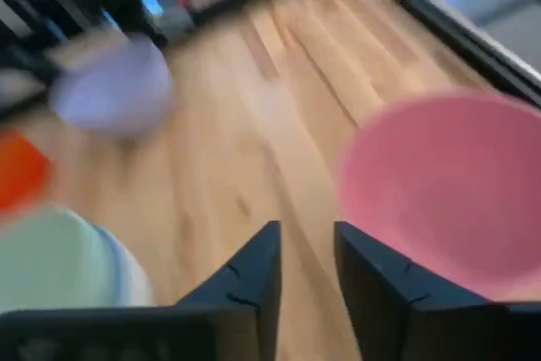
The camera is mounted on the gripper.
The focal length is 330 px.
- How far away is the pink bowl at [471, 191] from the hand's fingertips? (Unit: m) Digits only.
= 0.202
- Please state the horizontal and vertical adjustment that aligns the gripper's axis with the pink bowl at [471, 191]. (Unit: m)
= 0.137 to the right / 0.043 down
